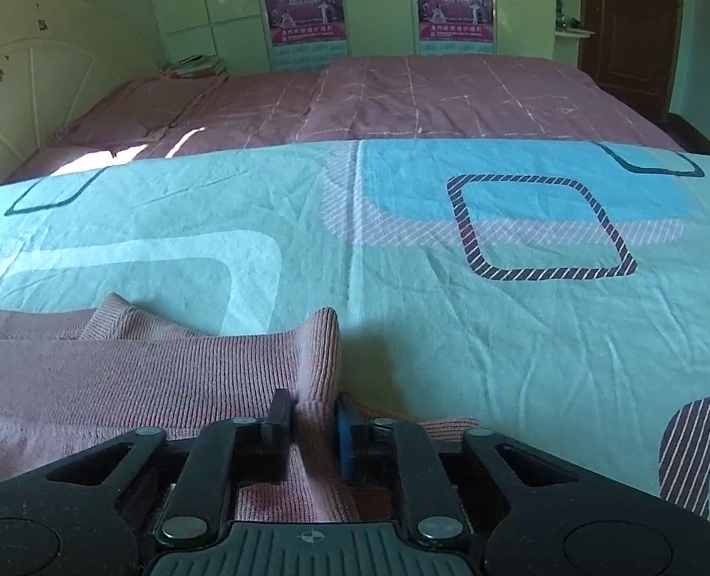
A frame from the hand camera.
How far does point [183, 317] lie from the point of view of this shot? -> 0.208 m
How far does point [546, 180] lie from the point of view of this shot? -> 0.287 m
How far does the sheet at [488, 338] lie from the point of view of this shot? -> 0.188 m
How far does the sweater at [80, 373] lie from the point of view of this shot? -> 0.153 m
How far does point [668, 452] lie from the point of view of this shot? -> 0.136 m
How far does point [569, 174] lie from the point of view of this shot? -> 0.292 m
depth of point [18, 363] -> 0.158 m
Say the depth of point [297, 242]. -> 0.246 m
